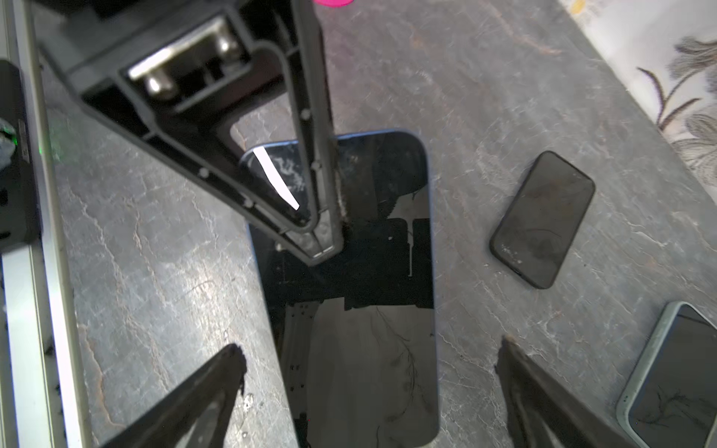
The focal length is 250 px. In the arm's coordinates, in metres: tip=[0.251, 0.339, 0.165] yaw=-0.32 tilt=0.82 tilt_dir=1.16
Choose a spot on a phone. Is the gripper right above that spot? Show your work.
Phone: pixel (531, 240)
Going straight down, the gripper lands at: (348, 330)
Error right in the picture ≈ 0.196 m
Error up in the picture ≈ 0.084 m
Picture right, in the arm's axes = (cos(yaw), sin(yaw)) = (cos(-0.32), sin(-0.32)) = (0.949, -0.315)
Picture up, in the arm's axes = (-sin(yaw), cos(yaw)) = (0.315, 0.949)
Move = error right × picture right + error up × picture up = 0.196 × (0.949, -0.315) + 0.084 × (0.315, 0.949) = (0.212, 0.018) m
Target = tip + move = (0.251, 0.339) + (0.212, 0.018) = (0.463, 0.357) m
Distance to move = √(0.212² + 0.018²) = 0.213 m
Lined up (within 0.02 m)? 0.213 ≥ 0.02, so no
